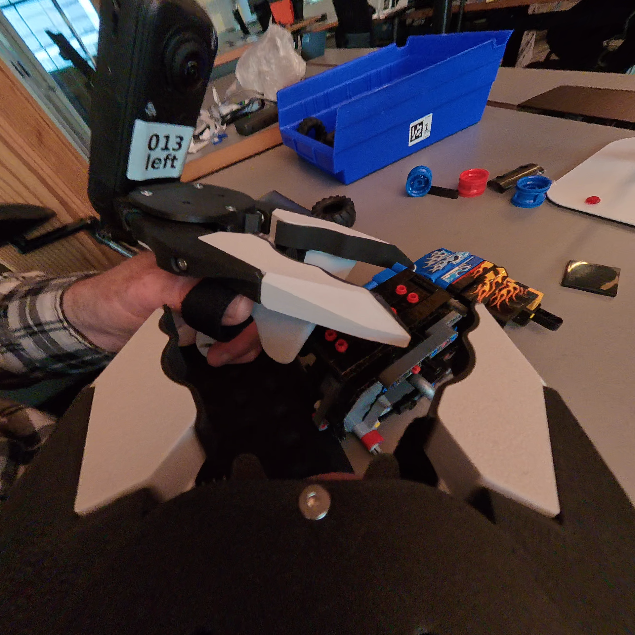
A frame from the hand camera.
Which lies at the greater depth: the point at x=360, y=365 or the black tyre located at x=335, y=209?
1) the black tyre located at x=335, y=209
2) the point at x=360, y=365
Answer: 1
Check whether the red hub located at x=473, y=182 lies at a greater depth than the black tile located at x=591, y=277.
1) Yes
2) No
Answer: 1
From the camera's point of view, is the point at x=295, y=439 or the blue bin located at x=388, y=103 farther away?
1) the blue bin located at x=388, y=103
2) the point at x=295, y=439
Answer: 1
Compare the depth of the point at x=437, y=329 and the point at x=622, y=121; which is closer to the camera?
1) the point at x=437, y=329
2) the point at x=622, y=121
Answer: 1
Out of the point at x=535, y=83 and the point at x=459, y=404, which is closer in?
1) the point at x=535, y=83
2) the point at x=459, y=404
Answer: 2
